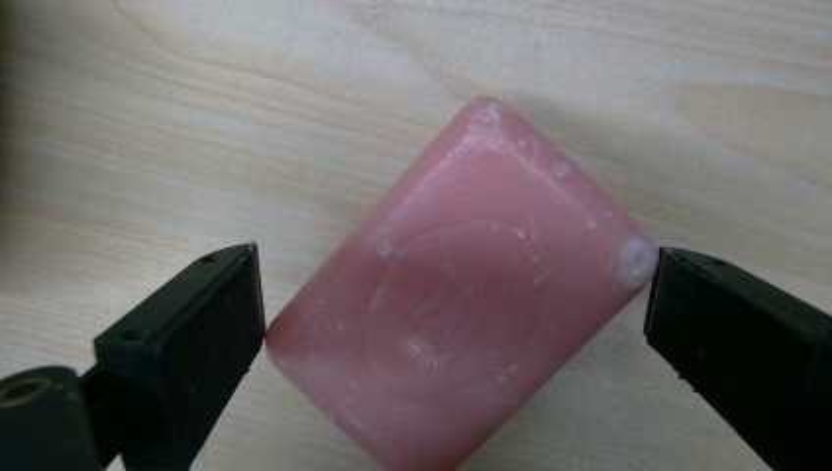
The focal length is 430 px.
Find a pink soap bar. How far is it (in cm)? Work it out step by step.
Location: (495, 260)
Edges: (337, 424), (579, 170)
Span in pixels = √((579 - 337)² + (424 - 170)²) = 351 px
Physical span ≈ 7.4 cm
Depth = focal length · physical span / span in pixels = 430 · 7.4 / 351 = 9.1 cm
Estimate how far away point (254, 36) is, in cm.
11.5
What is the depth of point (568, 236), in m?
0.082
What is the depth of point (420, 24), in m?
0.111
